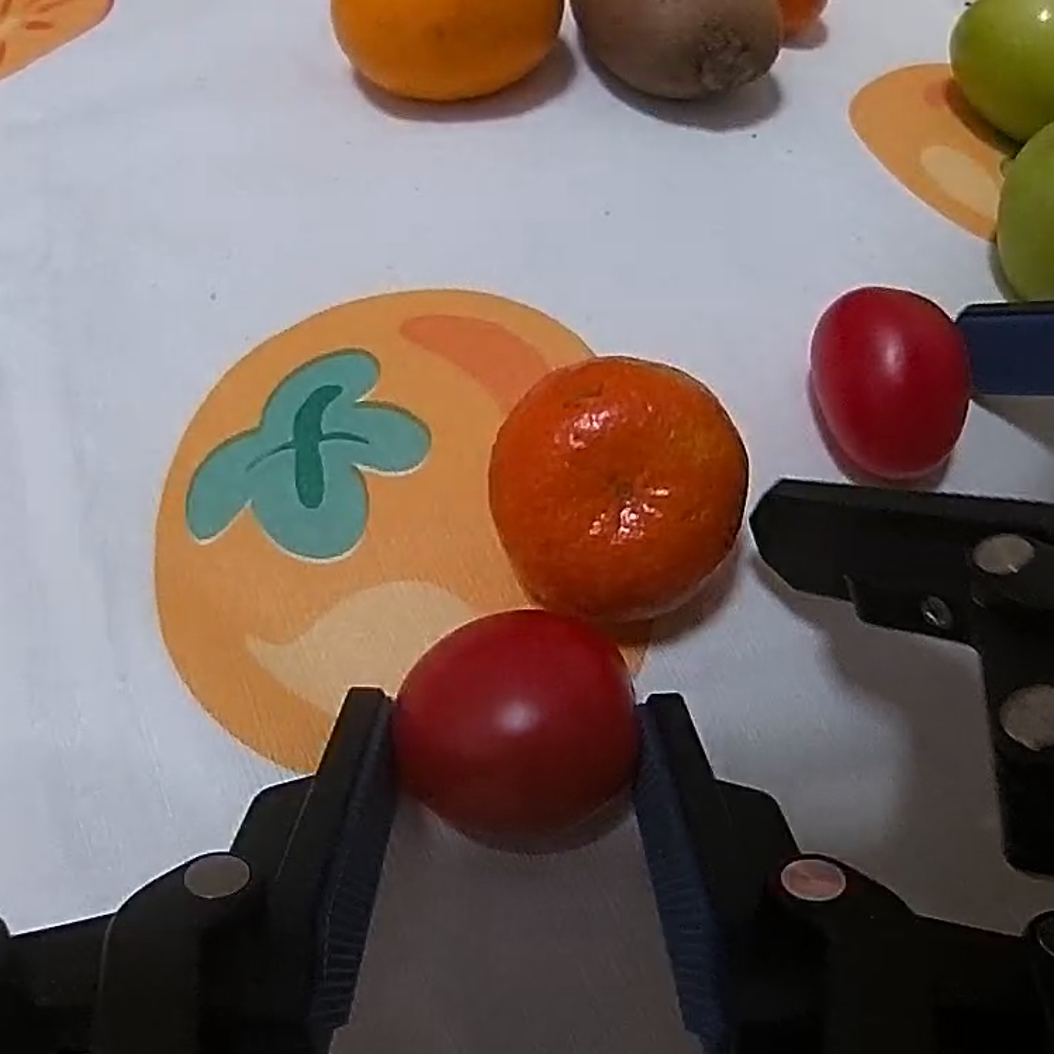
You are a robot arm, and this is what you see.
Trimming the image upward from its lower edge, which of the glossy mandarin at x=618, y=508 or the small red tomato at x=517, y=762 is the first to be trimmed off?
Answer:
The small red tomato
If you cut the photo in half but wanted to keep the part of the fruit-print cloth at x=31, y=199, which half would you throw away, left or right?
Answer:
Right
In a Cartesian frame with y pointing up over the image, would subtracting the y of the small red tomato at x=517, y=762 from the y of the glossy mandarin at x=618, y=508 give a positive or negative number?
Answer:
Positive
